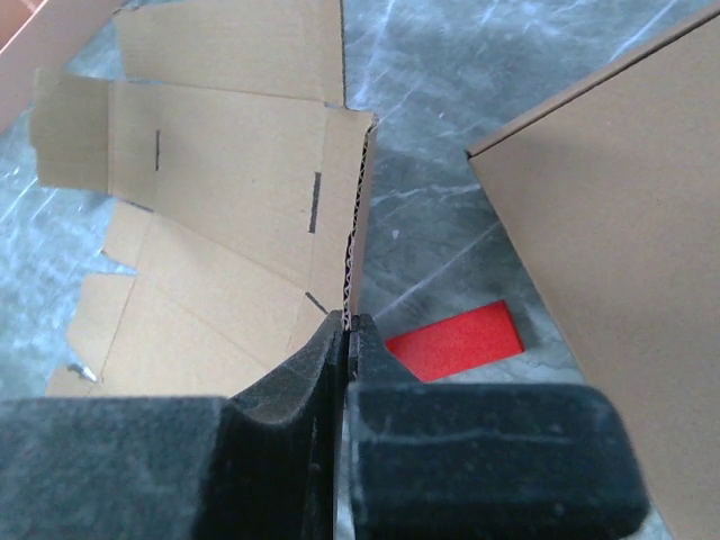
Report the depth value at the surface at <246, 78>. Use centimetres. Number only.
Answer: 23.0
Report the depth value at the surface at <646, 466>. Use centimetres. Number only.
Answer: 15.8
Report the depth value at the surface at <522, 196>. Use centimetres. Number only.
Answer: 18.2
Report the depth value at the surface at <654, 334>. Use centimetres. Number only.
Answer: 16.1
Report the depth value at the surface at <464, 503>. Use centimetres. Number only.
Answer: 2.9
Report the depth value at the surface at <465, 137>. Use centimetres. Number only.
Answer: 25.6
